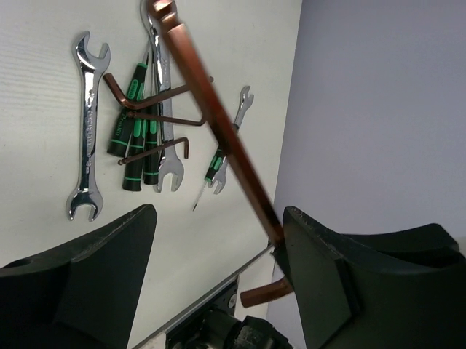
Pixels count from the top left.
* **tool tip to the thick brown hex key at 173,32 along axis:** 1.0 in
* **the silver wrench at 92,67 left/right from fingers:** left: 4.6 in
* **forward gap from the gripper tips along the gripper's pointing direction to the silver wrench at 92,67:** 5.9 in
* **the thick brown hex key at 173,32 L/R of the jaws:** left
